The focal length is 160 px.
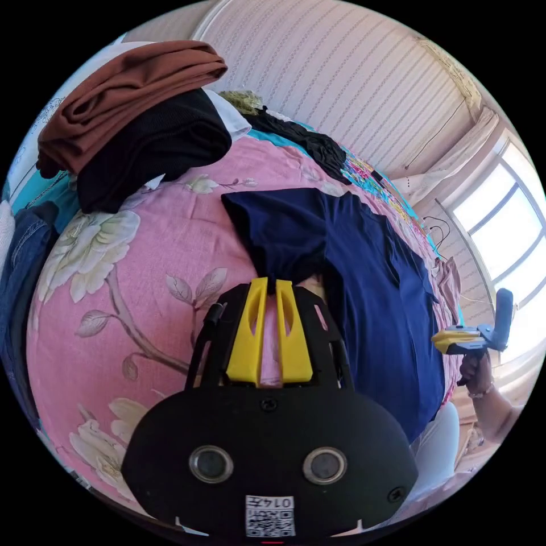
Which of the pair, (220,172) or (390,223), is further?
(390,223)

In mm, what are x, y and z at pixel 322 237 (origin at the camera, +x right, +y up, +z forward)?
(66, 56, 209)

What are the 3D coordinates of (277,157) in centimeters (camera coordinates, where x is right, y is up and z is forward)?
(0.8, 28.2, 31.0)

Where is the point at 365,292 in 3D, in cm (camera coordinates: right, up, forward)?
(13.6, -2.1, 21.5)

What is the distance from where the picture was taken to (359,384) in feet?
0.47

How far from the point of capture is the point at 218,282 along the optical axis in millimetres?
143

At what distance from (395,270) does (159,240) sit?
16.30 inches

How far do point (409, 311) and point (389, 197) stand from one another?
851mm

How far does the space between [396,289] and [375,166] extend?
5.981ft

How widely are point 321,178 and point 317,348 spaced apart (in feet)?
1.38

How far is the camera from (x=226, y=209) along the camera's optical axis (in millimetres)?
190

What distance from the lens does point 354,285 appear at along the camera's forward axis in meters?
0.21

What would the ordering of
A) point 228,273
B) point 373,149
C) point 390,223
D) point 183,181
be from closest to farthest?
1. point 228,273
2. point 183,181
3. point 390,223
4. point 373,149

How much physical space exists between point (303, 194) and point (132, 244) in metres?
0.26

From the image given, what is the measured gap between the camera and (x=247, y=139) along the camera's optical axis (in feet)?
1.06

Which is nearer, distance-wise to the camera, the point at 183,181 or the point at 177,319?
the point at 177,319

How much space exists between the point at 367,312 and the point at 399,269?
0.23 metres

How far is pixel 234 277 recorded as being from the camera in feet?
0.50

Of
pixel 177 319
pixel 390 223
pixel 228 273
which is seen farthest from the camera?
pixel 390 223

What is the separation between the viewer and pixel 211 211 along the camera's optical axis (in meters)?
0.18

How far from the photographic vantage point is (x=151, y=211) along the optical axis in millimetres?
149

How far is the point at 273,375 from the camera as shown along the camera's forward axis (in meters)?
0.12

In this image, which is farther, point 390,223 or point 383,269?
point 390,223
